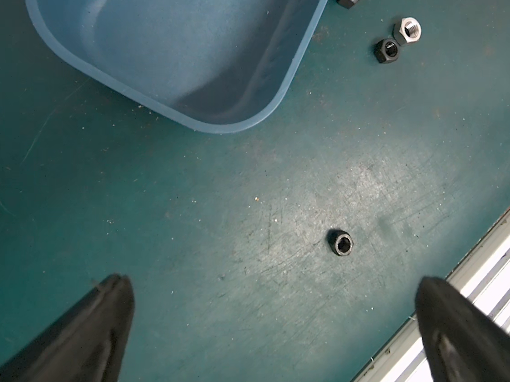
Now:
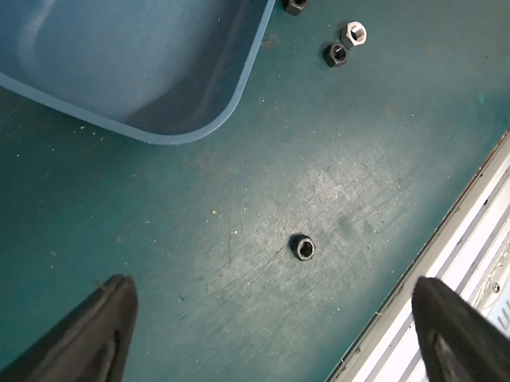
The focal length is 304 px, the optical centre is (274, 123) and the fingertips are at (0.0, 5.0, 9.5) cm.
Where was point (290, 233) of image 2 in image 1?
[328, 227]
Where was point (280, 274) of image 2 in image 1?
[316, 266]
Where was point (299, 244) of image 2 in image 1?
[337, 239]
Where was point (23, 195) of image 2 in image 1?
[86, 165]
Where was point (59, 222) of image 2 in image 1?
[115, 193]
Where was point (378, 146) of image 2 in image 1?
[424, 148]
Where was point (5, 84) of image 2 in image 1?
[70, 61]
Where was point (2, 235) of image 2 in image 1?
[66, 200]
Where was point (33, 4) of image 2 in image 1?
out of view
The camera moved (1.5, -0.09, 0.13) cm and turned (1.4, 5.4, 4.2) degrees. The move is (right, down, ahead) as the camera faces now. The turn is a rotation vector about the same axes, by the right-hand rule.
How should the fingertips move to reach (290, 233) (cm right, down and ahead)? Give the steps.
Match in image 1: (328, 227)
Lens distortion: small
Without the rotation = (328, 227) rotated by (-1.4, -5.4, -4.2) degrees = (307, 231)
Disparity in x = 307 - 290 = 17 px
Pixels from centre = 307 - 274 = 33 px
Depth = (focal length × move right - pixels from centre × move ahead) / disparity = (304 × 1.5 - 33 × 0.13) / 17 = (456 - 4.29) / 17 = 451.71 / 17 = 26.6 cm
Right of the camera ≈ 1.3 cm
Down from the camera ≈ 9.1 cm
From the fingertips = (right, down, depth) - fingertips = (1.3, 9.1, 26.6) - (0.0, 5.0, 9.5) = (1.3, 4.1, 17.1) cm
Is that point where the fingertips would close? no
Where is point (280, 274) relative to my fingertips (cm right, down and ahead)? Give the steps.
Match in image 1: (316, 266)
Lens distortion: small
Without the rotation = (316, 266) rotated by (-1.4, -5.4, -4.2) degrees = (298, 271)
Disparity in x = 298 - 280 = 18 px
Pixels from centre = 298 - 274 = 24 px
Depth = (focal length × move right - pixels from centre × move ahead) / disparity = (304 × 1.5 - 24 × 0.13) / 18 = (456 - 3.12) / 18 = 452.88 / 18 = 25.2 cm
Right of the camera ≈ 0.5 cm
Down from the camera ≈ 11.8 cm
From the fingertips = (right, down, depth) - fingertips = (0.5, 11.8, 25.2) - (0.0, 5.0, 9.5) = (0.5, 6.8, 15.7) cm
Is that point where the fingertips would close? no
